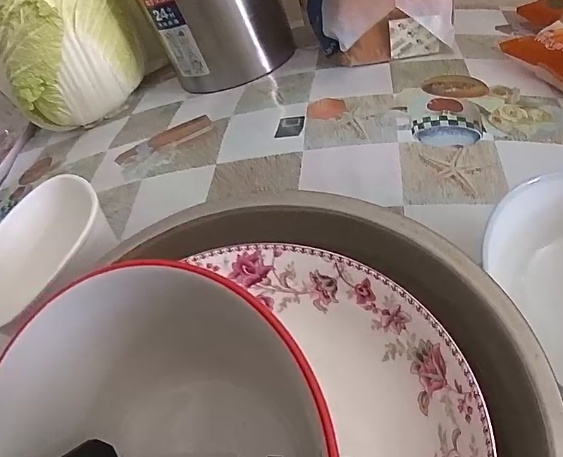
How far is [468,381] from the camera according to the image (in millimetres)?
122

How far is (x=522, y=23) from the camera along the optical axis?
1.267 feet

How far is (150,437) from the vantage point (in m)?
0.142

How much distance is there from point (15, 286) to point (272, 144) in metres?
0.220

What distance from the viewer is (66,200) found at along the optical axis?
0.284 m

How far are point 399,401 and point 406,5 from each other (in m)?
0.312

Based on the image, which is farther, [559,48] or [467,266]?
[559,48]

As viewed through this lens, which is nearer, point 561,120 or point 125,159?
point 561,120

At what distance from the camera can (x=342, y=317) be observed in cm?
16.6

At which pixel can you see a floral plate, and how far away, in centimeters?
(408, 353), 14.7 centimeters

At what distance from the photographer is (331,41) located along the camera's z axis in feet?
1.189

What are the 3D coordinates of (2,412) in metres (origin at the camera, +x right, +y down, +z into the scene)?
(-0.091, 0.051, 0.109)

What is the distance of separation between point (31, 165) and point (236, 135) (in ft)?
0.955

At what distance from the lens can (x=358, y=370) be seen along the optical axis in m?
0.158

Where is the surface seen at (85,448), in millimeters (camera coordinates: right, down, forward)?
(-68, 70, 122)

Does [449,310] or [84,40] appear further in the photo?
[84,40]

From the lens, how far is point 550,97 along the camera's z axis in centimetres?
29.6

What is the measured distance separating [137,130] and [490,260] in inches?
14.43
